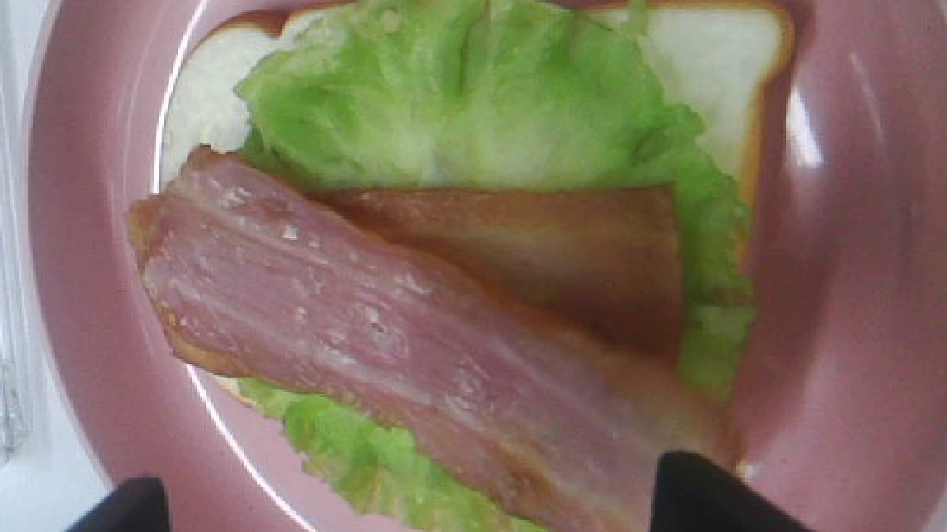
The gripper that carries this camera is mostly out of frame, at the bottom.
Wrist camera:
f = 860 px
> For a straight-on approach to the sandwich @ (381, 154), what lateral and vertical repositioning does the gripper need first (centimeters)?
left by 0.1 centimeters, up by 3.8 centimeters
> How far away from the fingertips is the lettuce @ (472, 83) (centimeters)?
8.5 centimeters
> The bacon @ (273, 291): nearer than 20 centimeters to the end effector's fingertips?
yes
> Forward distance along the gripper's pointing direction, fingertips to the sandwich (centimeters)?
7.2 centimeters
